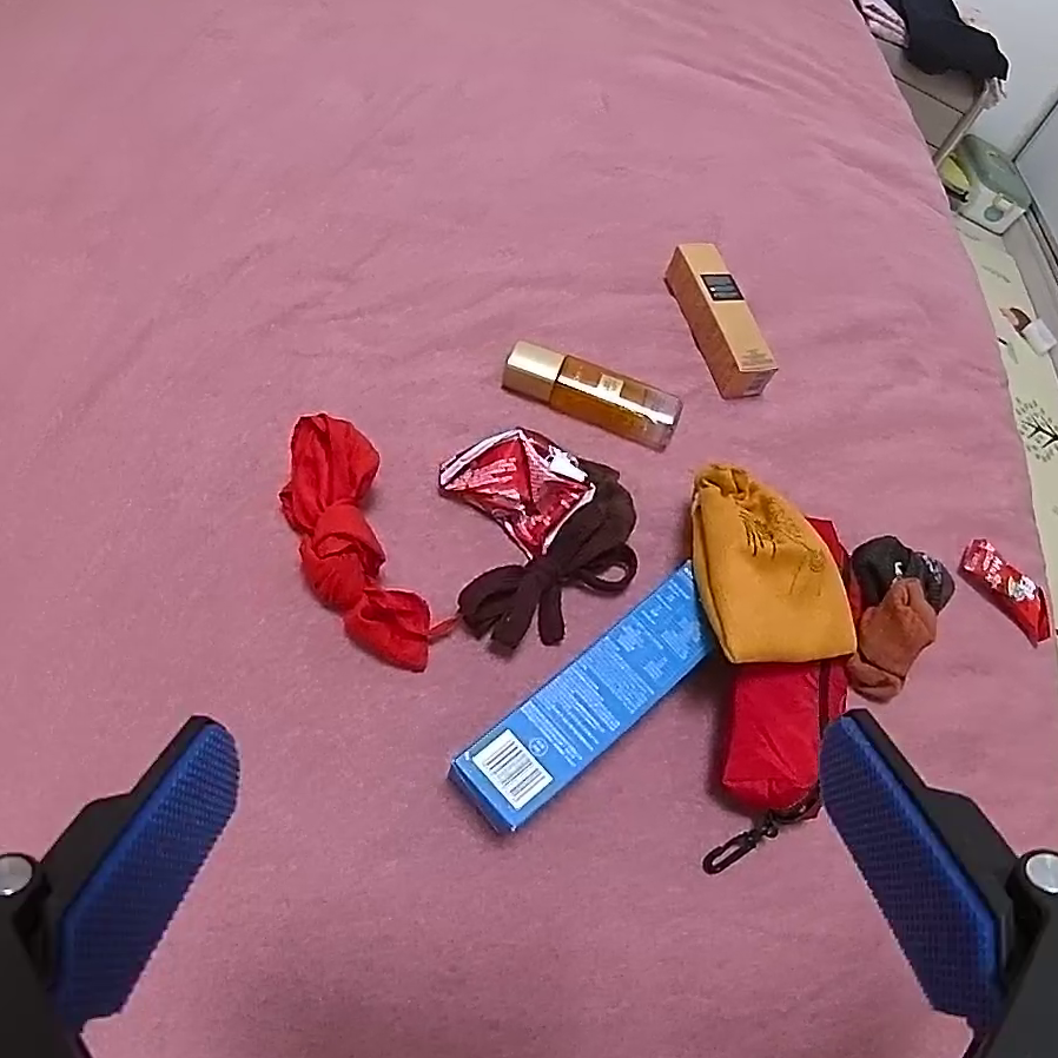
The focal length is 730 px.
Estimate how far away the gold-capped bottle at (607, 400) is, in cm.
46.4
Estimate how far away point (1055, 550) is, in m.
1.197
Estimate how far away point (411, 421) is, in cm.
44.4
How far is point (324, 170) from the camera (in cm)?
53.2
